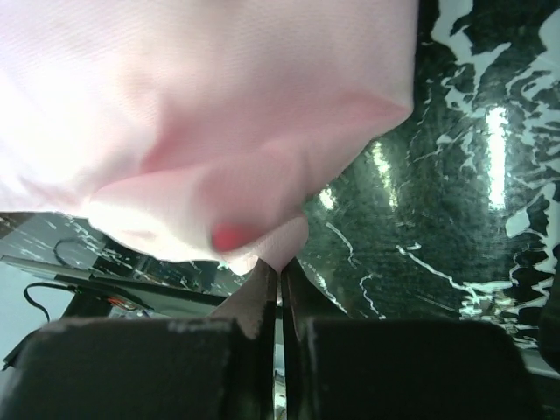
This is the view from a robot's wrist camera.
> At what distance from the camera does the surface at (531, 68) appear (cm)?
6.9 centimetres
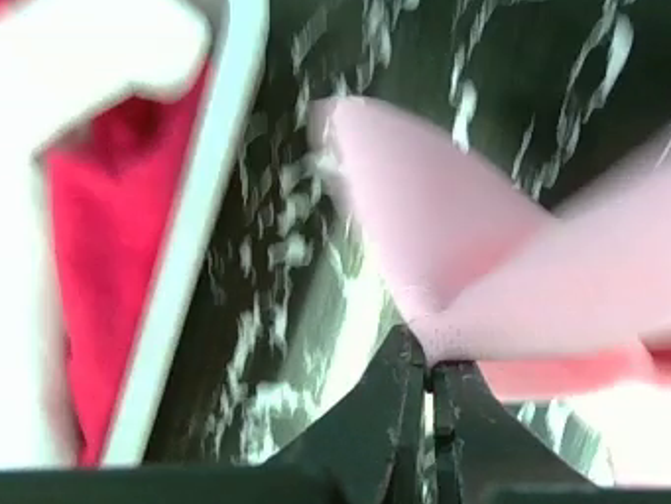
> At what distance from the camera does the surface at (237, 373) appear (cm)?
40.5 centimetres
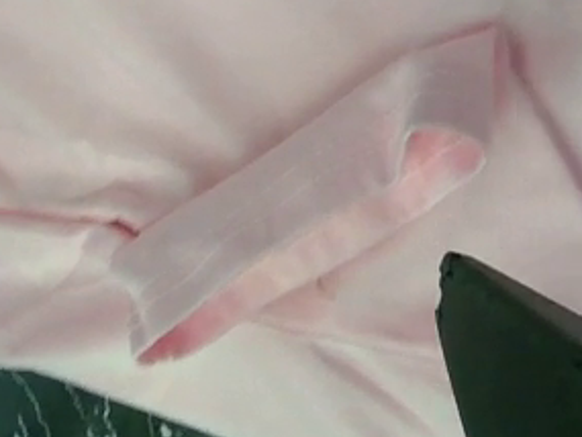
> At what distance from the camera does the surface at (360, 309) appear (cm)?
27.8 centimetres
